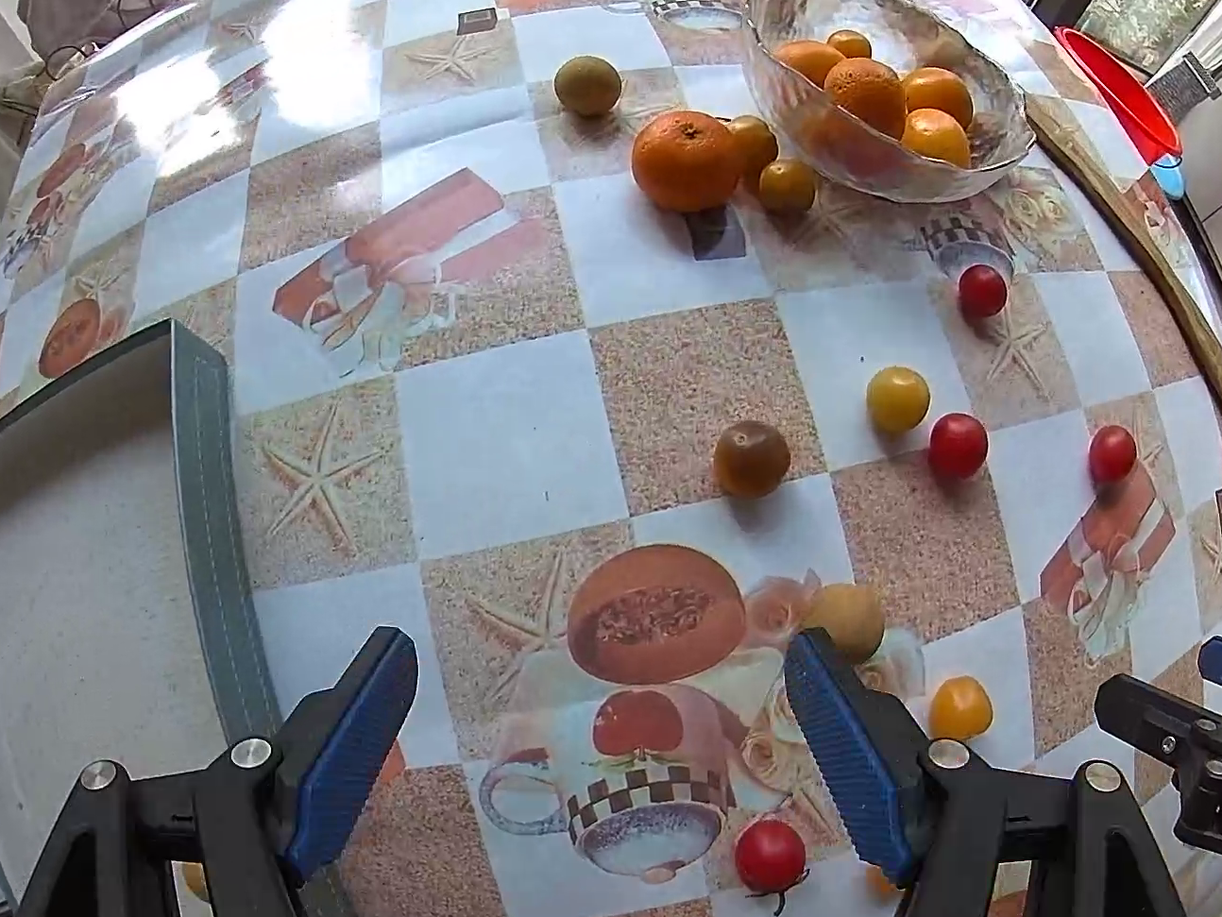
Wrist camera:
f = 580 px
Comparing the real sizes of the brownish tomato at (751, 458) and the large loose orange at (685, 161), the larger is the large loose orange.
from the camera's view, the grey rectangular tray at (208, 477) is, relative to the large loose orange at (685, 161), on the left.
If the robot picked up the brownish tomato at (751, 458), it would carry it to the grey rectangular tray at (208, 477) by moving it to the left in the frame.
The way the large loose orange at (685, 161) must go, vertically in the frame, to land at the grey rectangular tray at (208, 477) is down.
Looking at the image, the large loose orange at (685, 161) is positioned relative to the brownish tomato at (751, 458) in this vertical direction: up.
